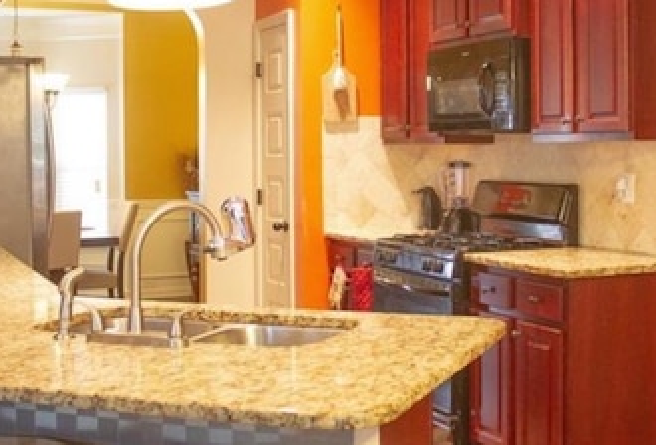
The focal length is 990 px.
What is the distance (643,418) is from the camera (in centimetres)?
374

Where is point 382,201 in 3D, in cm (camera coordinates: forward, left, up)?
(561, -31, 12)

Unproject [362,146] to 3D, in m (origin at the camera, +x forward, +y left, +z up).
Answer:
(5.55, -0.20, 0.43)

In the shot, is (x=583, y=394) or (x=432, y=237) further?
(x=432, y=237)

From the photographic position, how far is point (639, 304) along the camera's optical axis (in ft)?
12.2

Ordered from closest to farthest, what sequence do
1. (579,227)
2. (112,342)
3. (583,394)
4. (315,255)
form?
(112,342), (583,394), (579,227), (315,255)

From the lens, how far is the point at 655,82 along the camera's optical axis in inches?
146

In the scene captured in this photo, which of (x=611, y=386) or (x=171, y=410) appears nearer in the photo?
(x=171, y=410)

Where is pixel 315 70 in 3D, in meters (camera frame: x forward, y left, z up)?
(5.44, 0.07, 0.83)

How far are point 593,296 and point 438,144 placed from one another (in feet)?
6.42

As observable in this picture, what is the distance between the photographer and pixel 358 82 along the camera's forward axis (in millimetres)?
5535

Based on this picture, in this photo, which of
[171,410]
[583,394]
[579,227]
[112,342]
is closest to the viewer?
[171,410]

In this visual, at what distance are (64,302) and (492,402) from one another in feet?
6.83

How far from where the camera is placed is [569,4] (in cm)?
396

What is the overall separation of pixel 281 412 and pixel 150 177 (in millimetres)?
8106

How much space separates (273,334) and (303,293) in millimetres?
2648

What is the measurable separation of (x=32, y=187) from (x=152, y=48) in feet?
16.1

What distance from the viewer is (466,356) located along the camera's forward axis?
222 centimetres

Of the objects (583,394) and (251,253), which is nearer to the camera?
(583,394)

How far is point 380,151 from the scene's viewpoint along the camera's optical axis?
561cm

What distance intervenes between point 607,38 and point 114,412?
2.52 metres

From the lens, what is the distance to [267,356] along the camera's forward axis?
7.42 ft

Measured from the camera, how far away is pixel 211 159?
19.7ft
